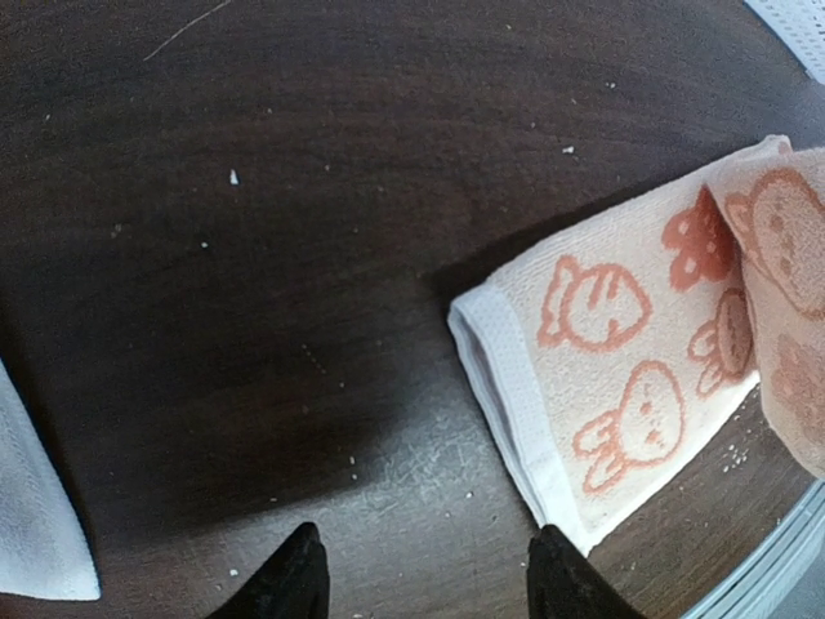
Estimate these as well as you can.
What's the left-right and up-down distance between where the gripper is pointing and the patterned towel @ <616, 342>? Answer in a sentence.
In the plane perpendicular to the gripper's axis, the tool must move to align with the patterned towel @ <616, 342> by 7.3 cm right and 1.5 cm up.
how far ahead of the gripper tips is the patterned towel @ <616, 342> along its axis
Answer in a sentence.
In the gripper's forward direction, the gap from the tips to the patterned towel @ <616, 342> measures 7.8 cm.
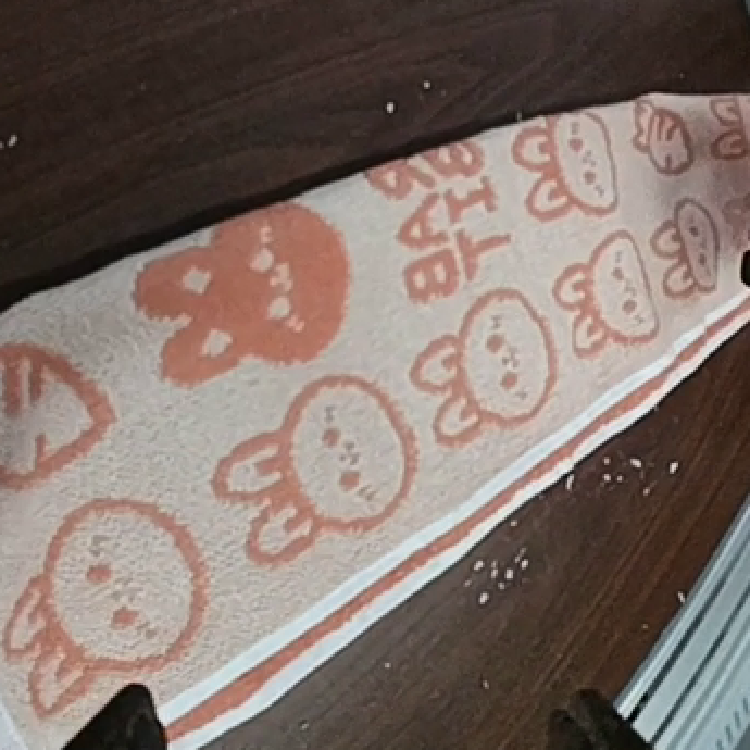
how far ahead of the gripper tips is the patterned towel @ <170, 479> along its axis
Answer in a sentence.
In the gripper's forward direction, the gap from the tips to the patterned towel measures 9.8 cm.
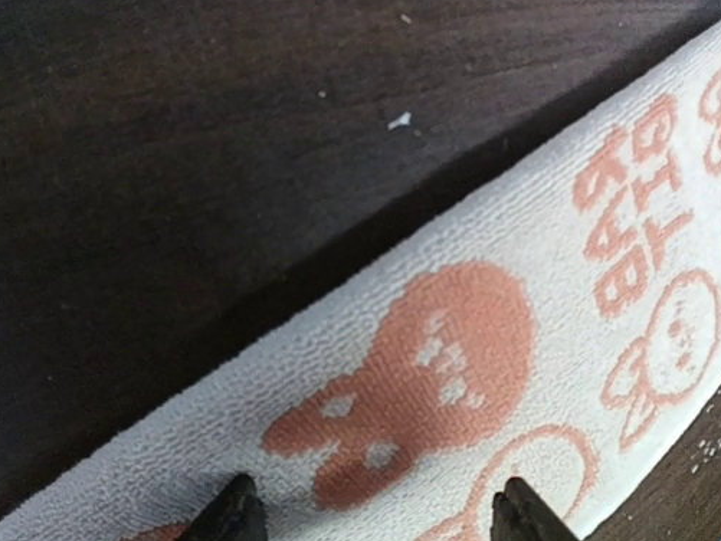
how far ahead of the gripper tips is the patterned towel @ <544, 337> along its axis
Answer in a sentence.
In the gripper's forward direction, the gap from the tips to the patterned towel measures 3.4 cm.
